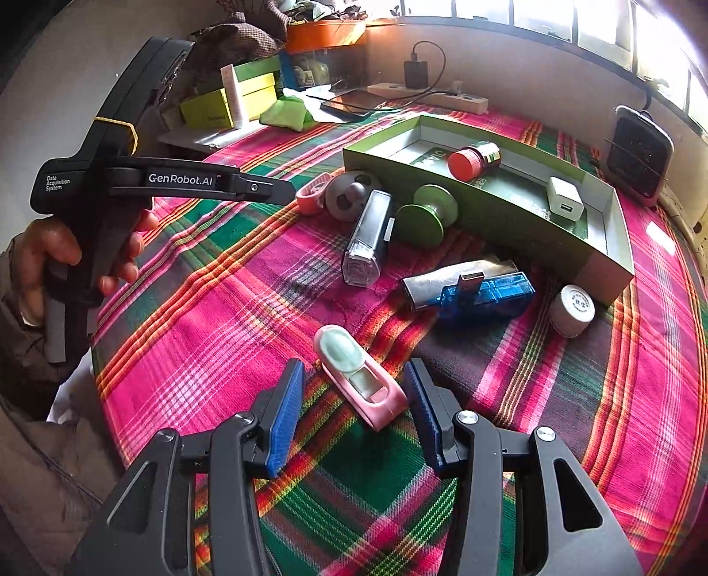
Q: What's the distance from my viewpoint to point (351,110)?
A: around 35.0 centimetres
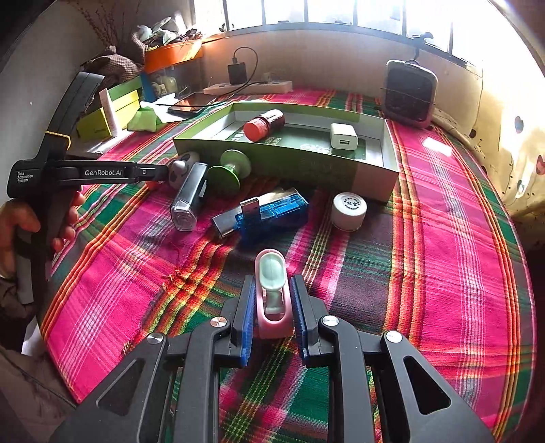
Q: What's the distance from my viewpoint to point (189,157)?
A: around 20.2 centimetres
